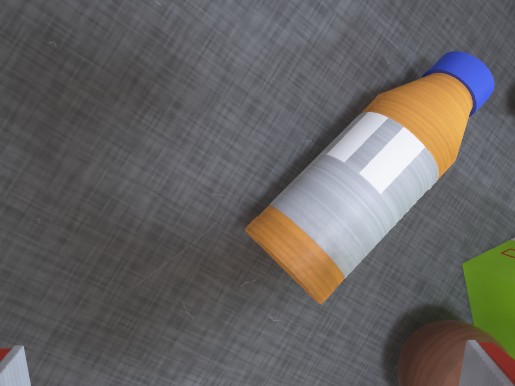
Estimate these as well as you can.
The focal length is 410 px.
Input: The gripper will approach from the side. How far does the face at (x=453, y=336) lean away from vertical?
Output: 10 degrees
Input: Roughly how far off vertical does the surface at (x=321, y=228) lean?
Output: 64 degrees
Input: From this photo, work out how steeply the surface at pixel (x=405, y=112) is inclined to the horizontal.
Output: 47 degrees
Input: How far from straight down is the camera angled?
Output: 19 degrees
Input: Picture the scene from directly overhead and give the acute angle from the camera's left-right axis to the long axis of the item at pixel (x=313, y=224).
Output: 42 degrees
